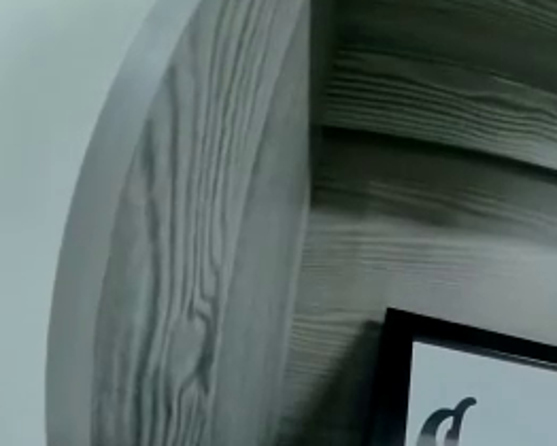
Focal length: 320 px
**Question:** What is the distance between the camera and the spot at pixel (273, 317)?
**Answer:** Close to 13.1 centimeters.

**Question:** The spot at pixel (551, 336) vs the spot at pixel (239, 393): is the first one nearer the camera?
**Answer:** no

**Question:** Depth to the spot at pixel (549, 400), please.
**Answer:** About 9.2 centimeters from the camera.

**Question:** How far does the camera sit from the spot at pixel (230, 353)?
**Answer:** About 9.1 centimeters.

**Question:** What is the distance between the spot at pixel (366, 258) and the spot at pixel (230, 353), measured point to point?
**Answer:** They're about 10.1 centimeters apart.

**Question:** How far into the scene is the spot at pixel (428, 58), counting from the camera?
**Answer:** 17.6 centimeters or so.

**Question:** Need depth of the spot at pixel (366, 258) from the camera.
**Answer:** That's 16.9 centimeters.

